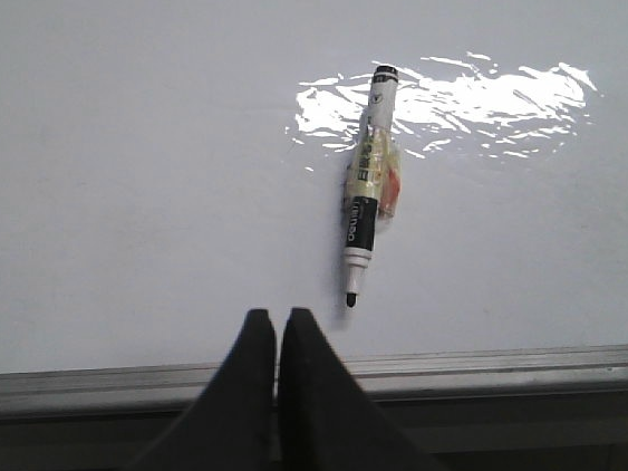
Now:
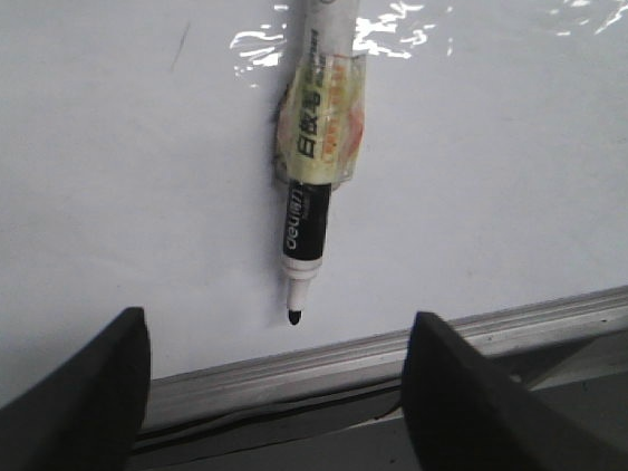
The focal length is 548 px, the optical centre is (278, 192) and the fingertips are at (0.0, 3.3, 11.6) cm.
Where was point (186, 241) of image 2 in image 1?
[281, 253]
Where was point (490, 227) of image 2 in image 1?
[496, 275]
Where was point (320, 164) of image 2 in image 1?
[371, 185]
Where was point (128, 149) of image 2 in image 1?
[255, 190]
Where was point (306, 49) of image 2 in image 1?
[364, 128]
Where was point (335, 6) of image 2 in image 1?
[380, 104]
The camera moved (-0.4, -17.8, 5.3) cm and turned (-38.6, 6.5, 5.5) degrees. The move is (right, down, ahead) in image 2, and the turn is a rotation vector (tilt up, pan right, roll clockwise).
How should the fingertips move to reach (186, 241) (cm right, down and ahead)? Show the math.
In image 1: (281, 253)
Lens distortion: small
Corrected for the turn = (281, 253) rotated by (38.6, -6.5, -5.5) degrees = (197, -152)
Disparity in y = -152 - 241 = -393 px
Pixels from centre = -152 - 192 = -344 px
Depth = (focal length · move down - pixels from centre · move ahead) / disparity = (548 · (-17.8) - (-344) · 5.3) / (-393) = (-9754.4 - (-1823.2)) / (-393) = -7931.2 / (-393) = 20.2 cm
Right of the camera = (x - centre x) · depth / focal length = (186 - 278) · 20.2 / 548 = -3.4 cm
Down from the camera = (y - centre y) · depth / focal length = (241 - 192) · 20.2 / 548 = 1.8 cm
From the fingertips = (right, down, depth) - fingertips = (-3.4, 1.8, 20.2) - (0.0, 3.3, 11.6) = (-3.4, -1.5, 8.6) cm
Is that point where the fingertips would close? no
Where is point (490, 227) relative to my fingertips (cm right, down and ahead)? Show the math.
In image 1: (496, 275)
Lens distortion: small
Corrected for the turn = (496, 275) rotated by (38.6, -6.5, -5.5) degrees = (440, -142)
Disparity in y = -142 - 227 = -369 px
Pixels from centre = -142 - 192 = -334 px
Depth = (focal length · move down - pixels from centre · move ahead) / disparity = (548 · (-17.8) - (-334) · 5.3) / (-369) = (-9754.4 - (-1770.2)) / (-369) = -7984.2 / (-369) = 21.6 cm
Right of the camera = (x - centre x) · depth / focal length = (490 - 278) · 21.6 / 548 = 8.4 cm
Down from the camera = (y - centre y) · depth / focal length = (227 - 192) · 21.6 / 548 = 1.4 cm
From the fingertips = (right, down, depth) - fingertips = (8.4, 1.4, 21.6) - (0.0, 3.3, 11.6) = (8.4, -1.9, 10.0) cm
Is that point where the fingertips would close? no
